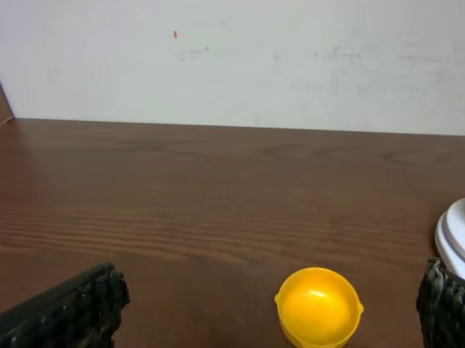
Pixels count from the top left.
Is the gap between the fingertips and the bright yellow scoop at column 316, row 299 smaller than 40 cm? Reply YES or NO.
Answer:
YES.
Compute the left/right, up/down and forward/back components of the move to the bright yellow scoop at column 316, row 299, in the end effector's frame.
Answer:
3.6 cm right, 14.3 cm down, 12.4 cm forward.
